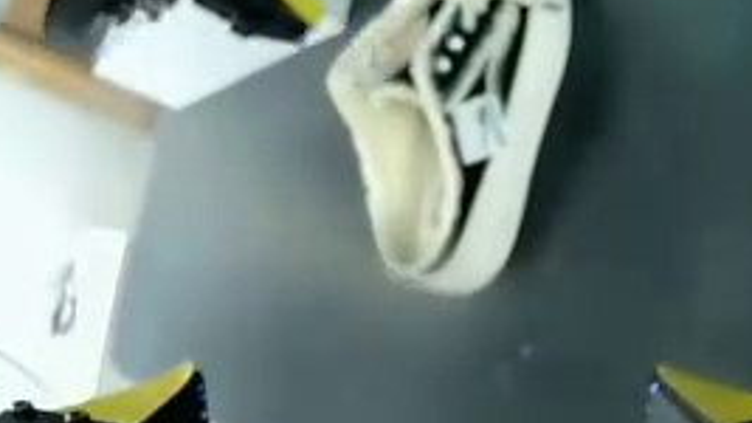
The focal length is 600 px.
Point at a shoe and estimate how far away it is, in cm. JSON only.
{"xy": [443, 100], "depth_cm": 32.1}
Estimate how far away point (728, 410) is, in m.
0.08
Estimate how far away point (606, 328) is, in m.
0.30
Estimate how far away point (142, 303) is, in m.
0.69
